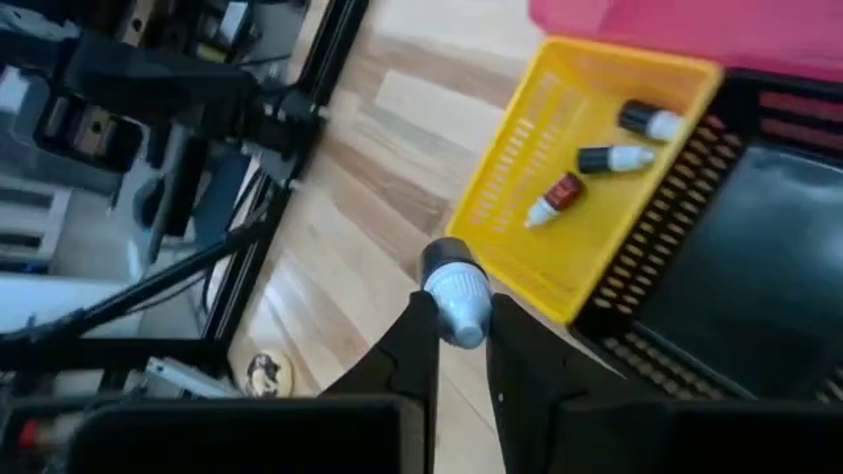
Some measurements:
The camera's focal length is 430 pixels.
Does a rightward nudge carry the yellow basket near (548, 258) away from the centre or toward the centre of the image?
away from the centre
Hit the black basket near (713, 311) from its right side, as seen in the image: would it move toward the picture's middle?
yes
